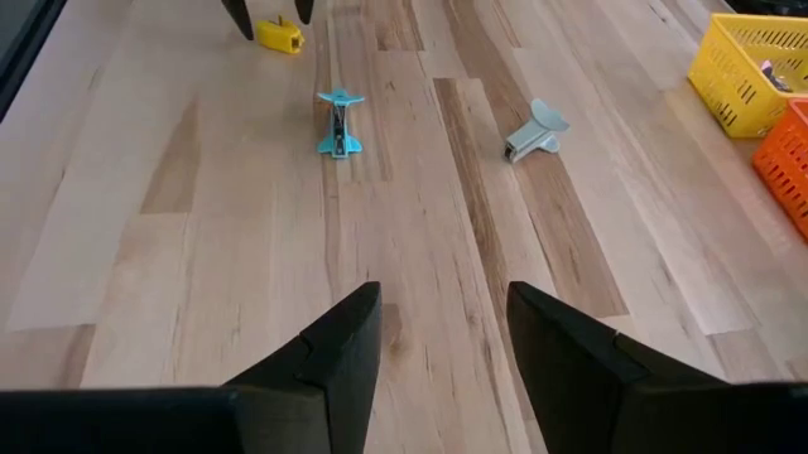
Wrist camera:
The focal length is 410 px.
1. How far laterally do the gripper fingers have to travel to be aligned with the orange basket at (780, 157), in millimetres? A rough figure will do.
right by 279
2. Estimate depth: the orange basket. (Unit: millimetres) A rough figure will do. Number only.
319
